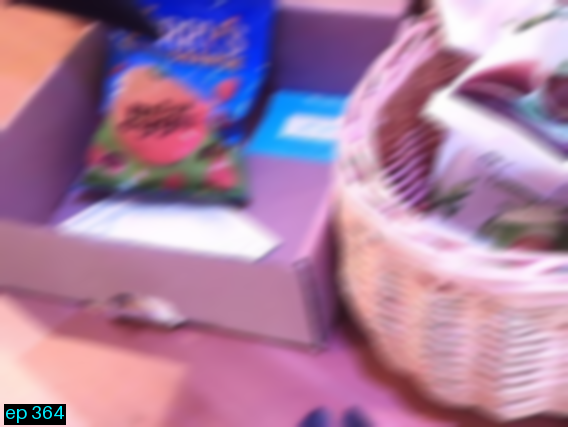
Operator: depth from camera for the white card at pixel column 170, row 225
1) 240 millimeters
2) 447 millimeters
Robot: 2
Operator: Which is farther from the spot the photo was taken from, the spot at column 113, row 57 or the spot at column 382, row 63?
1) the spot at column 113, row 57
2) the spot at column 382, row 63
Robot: 1
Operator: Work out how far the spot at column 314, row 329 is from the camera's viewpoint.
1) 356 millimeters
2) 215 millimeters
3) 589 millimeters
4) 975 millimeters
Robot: 1
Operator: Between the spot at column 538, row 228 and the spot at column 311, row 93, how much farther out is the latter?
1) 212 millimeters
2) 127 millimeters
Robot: 1
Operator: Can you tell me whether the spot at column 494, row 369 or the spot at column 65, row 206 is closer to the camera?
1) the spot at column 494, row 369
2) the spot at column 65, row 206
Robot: 1
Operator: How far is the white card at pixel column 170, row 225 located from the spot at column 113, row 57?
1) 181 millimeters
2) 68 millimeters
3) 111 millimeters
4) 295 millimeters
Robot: 3
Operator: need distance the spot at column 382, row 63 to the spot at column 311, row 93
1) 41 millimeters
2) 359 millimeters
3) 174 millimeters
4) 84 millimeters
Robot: 3
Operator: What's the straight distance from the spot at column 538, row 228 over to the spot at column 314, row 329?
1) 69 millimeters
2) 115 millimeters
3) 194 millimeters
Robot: 2
